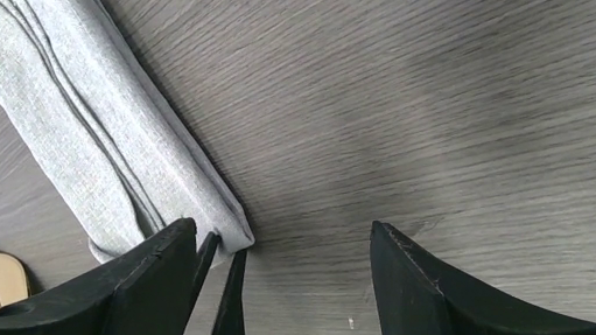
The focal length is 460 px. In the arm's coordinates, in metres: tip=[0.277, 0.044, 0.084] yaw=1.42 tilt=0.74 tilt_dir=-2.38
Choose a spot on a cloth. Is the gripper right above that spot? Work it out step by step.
Cloth: at (35, 32)
Going straight down, the gripper lands at: (379, 158)
Offset right in the image ≈ -0.257 m
Offset up in the image ≈ 0.033 m
Image right, in the arm's axes = (cos(yaw), sin(yaw)) = (cos(1.42), sin(1.42)) = (0.150, 0.989)
Image up, in the arm's axes = (-sin(yaw), cos(yaw)) = (-0.989, 0.150)
Move = offset right · image right + offset up · image up = -0.257 · (0.150, 0.989) + 0.033 · (-0.989, 0.150) = (-0.071, -0.249) m
New position = tip + move = (0.277, 0.044) + (-0.071, -0.249) = (0.206, -0.205) m
Distance to move = √((-0.071)² + (-0.249)²) = 0.259 m
Lined up (within 0.02 m)? 0.259 ≥ 0.02, so no
